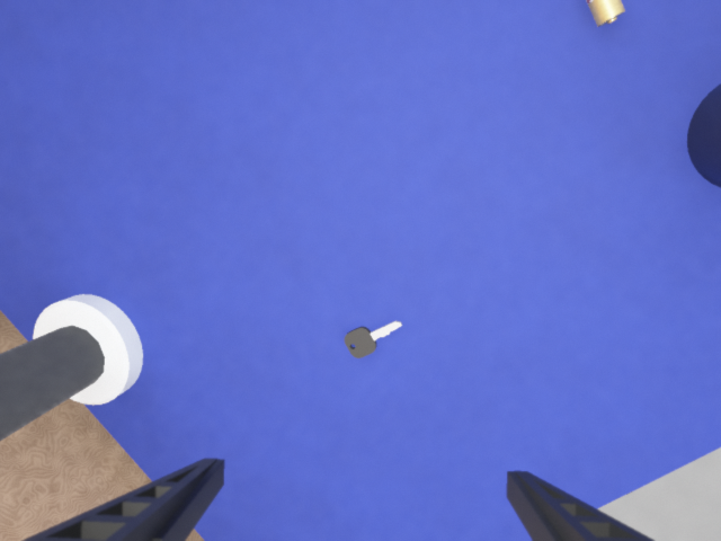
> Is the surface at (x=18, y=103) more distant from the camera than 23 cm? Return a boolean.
true
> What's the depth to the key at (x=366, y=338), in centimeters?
Roughly 34.9 cm from the viewpoint.
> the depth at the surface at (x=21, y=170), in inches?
Estimated at 15.2 in.
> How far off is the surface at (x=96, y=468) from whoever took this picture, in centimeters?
42.8 cm or so.
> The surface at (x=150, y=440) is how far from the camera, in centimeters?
It's roughly 42.3 cm from the lens.
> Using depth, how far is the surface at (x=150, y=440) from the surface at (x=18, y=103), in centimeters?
Approximately 28.8 cm.
